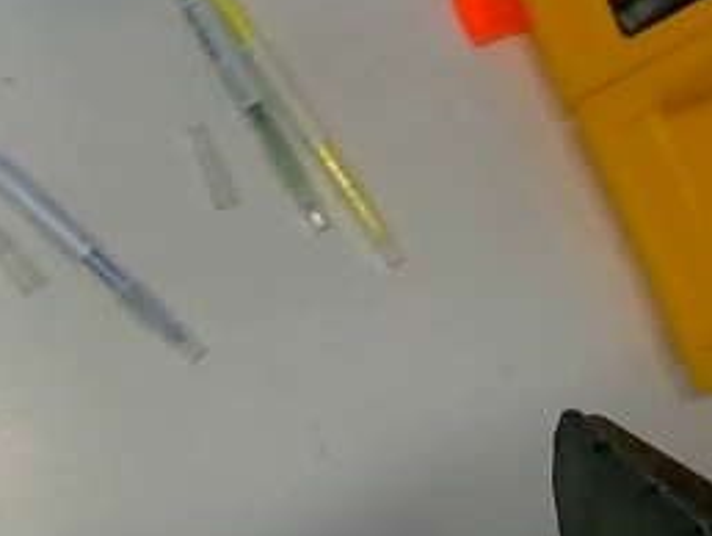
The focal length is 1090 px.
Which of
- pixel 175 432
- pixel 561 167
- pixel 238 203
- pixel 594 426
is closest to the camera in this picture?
pixel 594 426

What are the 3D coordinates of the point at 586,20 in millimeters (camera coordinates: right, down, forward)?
(86, -92, 414)

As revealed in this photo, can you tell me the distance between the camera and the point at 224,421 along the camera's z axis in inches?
15.25

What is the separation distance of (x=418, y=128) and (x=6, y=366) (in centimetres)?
18.1

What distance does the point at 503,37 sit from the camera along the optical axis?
447 mm

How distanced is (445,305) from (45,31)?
7.19 inches

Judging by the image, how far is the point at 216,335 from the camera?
393 millimetres

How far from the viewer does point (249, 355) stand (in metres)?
0.395

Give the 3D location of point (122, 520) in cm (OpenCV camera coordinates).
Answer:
(-8.1, 8.8, 37.1)

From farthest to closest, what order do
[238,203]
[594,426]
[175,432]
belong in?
[238,203]
[175,432]
[594,426]

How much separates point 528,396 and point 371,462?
0.222 feet

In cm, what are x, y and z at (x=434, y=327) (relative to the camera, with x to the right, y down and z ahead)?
(2.9, 2.3, 41.5)

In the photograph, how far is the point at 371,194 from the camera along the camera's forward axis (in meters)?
0.420

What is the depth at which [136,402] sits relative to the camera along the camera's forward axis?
0.381 meters

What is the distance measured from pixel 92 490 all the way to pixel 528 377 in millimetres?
169

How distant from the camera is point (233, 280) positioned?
40.0 centimetres

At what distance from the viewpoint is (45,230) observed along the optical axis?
0.387m

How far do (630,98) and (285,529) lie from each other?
7.91 inches

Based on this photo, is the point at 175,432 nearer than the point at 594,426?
No

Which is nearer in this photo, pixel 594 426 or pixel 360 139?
pixel 594 426

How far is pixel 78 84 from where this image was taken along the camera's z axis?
0.402 meters

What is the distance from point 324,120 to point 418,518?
15.5 cm
